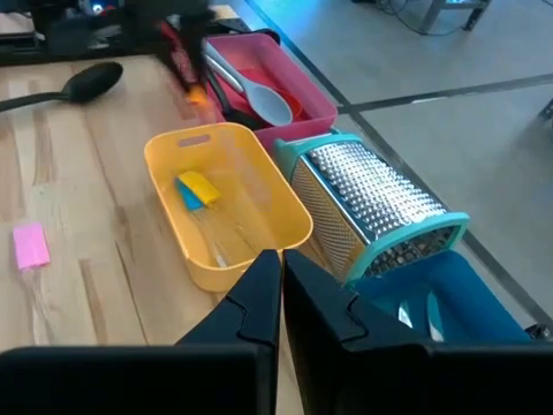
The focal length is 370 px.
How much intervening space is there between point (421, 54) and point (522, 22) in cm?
165.5

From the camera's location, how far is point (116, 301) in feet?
1.297

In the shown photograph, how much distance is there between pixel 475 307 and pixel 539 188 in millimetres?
2122

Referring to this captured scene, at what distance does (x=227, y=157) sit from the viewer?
0.521 metres

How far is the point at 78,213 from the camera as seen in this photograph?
45.1 centimetres

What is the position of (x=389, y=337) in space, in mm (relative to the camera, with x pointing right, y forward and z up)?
(18, 63, -21)

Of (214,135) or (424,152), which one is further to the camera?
(424,152)

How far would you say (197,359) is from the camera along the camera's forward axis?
35 mm

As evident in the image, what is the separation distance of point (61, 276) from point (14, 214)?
107 millimetres

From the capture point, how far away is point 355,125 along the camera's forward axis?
2.202 meters

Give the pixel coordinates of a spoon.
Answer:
(265, 103)

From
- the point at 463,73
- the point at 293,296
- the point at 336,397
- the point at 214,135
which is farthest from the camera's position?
the point at 463,73

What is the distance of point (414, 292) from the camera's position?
484mm

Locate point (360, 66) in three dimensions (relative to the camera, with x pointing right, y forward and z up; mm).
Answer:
(578, 2658, 985)

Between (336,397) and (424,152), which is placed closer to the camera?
(336,397)

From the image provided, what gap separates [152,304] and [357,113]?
6.829 ft

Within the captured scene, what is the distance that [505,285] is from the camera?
1.688 meters

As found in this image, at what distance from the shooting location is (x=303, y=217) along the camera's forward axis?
434mm
